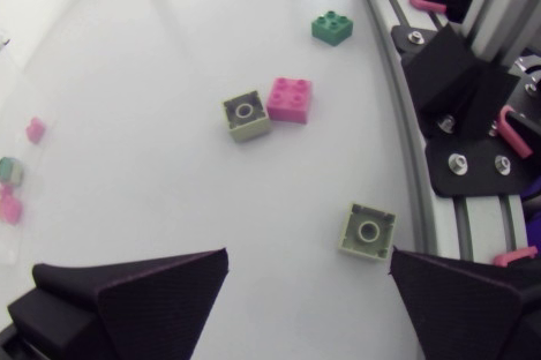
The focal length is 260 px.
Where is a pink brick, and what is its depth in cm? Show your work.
Location: (290, 97)
Opposite edges: (268, 98), (310, 102)
Apparent size = √((310 - 268)² + (102 - 98)²) = 42 px
Physical size ≈ 3.2 cm
Depth = focal length · physical size / apparent size = 260 · 3.2 / 42 = 19.8 cm
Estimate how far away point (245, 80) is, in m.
0.229
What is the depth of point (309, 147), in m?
0.203
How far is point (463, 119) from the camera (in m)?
0.144
